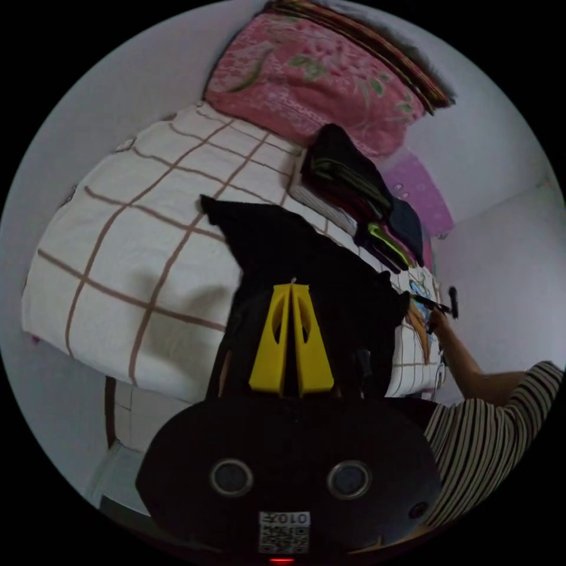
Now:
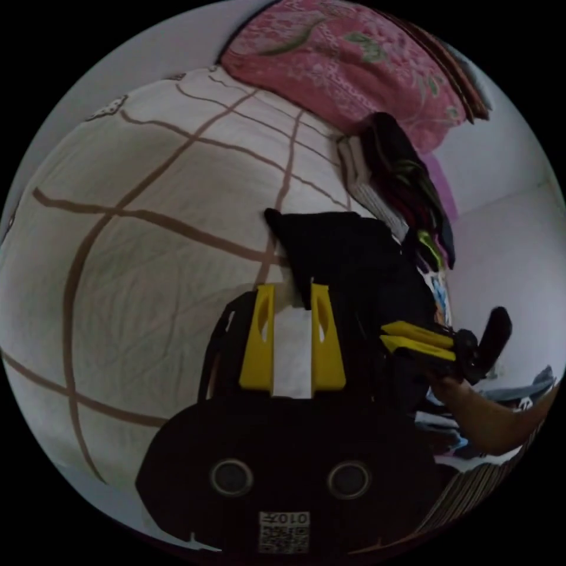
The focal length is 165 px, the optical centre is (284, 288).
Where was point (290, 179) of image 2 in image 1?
[226, 188]
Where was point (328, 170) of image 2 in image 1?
[272, 179]
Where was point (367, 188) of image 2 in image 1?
[300, 189]
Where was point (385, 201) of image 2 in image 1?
[321, 198]
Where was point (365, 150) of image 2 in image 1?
[306, 159]
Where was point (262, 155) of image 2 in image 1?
[212, 174]
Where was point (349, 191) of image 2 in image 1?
[289, 193]
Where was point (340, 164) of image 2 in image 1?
[290, 174]
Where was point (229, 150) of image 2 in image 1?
[190, 173]
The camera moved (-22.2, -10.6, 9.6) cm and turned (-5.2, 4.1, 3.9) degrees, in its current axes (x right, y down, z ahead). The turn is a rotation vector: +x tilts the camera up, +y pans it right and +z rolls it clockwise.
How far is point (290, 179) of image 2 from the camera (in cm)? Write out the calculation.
Match in image 1: (226, 188)
Lens distortion: too large to triangulate
Estimated depth ≈ 26.4 cm
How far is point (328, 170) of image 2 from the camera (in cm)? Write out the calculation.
Match in image 1: (272, 179)
Lens distortion: too large to triangulate
Estimated depth ≈ 36.2 cm
